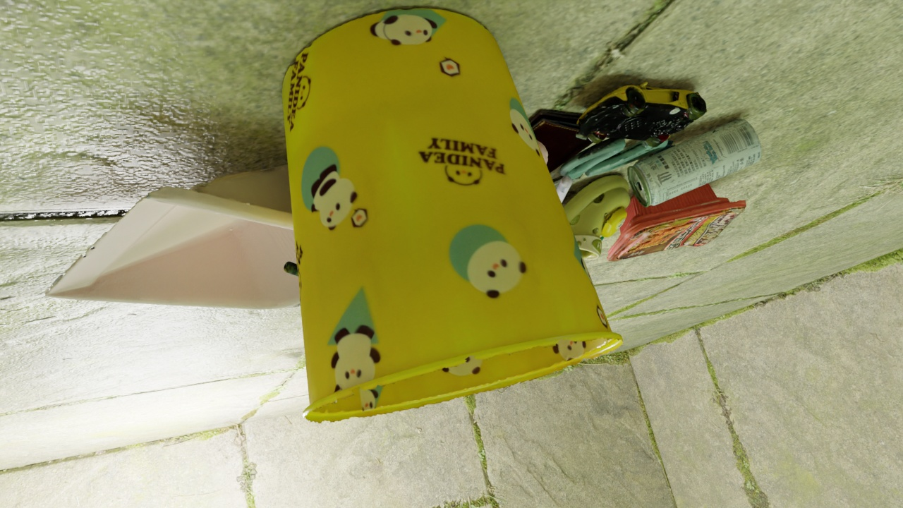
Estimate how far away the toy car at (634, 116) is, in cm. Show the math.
Opposite edges: (582, 113), (705, 111)
Physical span ≈ 12.5 cm
Apparent span = sqrt((705 - 582)^2 + (113 - 111)^2) = 123 px
Focal length ≈ 650 px
Depth = focal length * physical span / apparent span = 650 * 12.5 / 123 = 66.1 cm
